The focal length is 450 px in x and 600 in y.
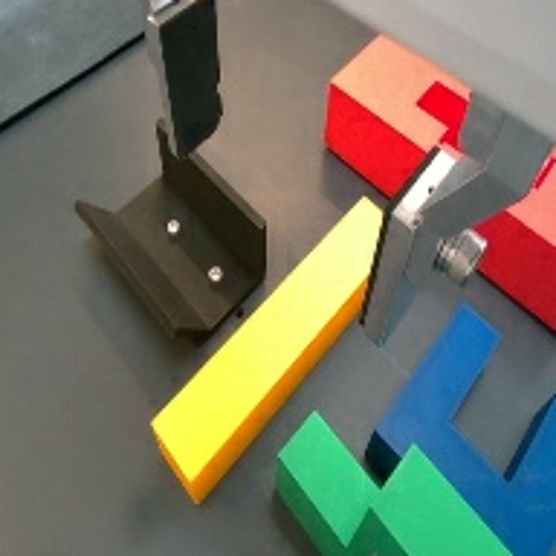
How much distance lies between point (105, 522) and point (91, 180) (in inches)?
8.99

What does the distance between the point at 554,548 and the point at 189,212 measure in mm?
308

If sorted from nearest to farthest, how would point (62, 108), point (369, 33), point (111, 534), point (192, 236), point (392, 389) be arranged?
point (111, 534)
point (392, 389)
point (192, 236)
point (62, 108)
point (369, 33)

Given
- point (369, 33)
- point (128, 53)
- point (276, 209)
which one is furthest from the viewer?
point (369, 33)

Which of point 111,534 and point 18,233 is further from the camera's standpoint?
point 18,233

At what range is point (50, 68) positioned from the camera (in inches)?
17.20

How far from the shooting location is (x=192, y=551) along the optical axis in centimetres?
26.1

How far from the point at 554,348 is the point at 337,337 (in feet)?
0.523

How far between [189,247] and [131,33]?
232 millimetres

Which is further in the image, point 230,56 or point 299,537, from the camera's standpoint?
point 230,56

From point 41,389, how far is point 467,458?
10.98 inches

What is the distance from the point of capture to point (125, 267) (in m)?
0.308

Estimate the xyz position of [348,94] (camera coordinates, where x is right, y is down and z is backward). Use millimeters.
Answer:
(58, -112, -377)

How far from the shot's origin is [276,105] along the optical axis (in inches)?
17.76

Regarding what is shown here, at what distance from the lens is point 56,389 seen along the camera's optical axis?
304 millimetres

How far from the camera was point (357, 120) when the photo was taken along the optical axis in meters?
0.383

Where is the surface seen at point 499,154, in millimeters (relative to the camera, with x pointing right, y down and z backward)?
(45, -19, -94)

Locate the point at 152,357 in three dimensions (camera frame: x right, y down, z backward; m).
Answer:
(-0.091, 0.043, -0.319)

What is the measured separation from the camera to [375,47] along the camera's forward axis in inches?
16.06

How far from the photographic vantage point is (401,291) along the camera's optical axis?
5.19 inches

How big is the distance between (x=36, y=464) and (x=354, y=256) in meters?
0.237

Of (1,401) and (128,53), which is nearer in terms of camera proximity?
(1,401)

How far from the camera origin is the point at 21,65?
1.388 ft
